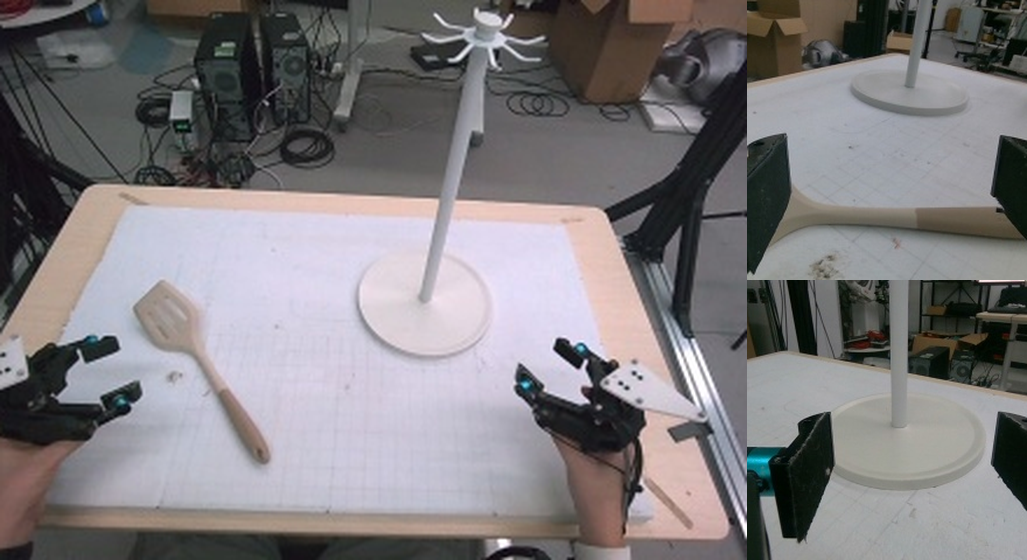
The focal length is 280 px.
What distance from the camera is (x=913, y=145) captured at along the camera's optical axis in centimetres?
33.8

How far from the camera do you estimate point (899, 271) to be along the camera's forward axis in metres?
0.185

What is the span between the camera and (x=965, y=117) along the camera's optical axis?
1.425ft

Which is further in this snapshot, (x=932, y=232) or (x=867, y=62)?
(x=867, y=62)

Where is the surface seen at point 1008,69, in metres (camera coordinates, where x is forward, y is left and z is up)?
(3.390, -1.434, 0.841)

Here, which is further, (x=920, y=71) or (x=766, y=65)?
(x=766, y=65)

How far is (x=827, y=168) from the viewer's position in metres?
0.275

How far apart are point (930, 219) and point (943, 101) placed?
0.275 m

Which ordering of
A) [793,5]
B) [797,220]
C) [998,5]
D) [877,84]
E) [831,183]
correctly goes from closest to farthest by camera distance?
[797,220], [831,183], [877,84], [793,5], [998,5]

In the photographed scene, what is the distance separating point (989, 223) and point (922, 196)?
61 mm

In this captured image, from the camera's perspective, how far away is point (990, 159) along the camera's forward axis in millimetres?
330

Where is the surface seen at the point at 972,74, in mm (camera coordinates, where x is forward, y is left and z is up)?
(681, -205, 158)

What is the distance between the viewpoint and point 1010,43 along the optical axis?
10.887 feet

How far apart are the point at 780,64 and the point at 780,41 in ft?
0.590

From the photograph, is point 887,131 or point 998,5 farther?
point 998,5

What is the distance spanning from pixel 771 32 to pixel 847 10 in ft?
4.859

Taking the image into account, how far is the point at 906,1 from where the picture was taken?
334.1 cm

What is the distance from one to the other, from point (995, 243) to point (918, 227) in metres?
0.061

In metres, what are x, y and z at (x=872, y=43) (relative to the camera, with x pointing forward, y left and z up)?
(1.598, 0.088, 0.559)

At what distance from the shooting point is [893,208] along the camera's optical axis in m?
0.239

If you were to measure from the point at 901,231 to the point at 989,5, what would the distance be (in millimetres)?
4224

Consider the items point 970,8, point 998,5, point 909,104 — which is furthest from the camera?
point 970,8

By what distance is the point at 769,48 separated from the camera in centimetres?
210.1
